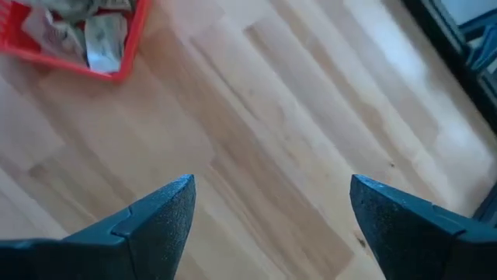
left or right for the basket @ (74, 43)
left

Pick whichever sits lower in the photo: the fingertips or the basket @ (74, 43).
the fingertips

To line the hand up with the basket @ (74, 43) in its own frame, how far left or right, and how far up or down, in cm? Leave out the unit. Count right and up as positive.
-15, 6

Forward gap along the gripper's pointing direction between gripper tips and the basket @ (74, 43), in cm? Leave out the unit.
11

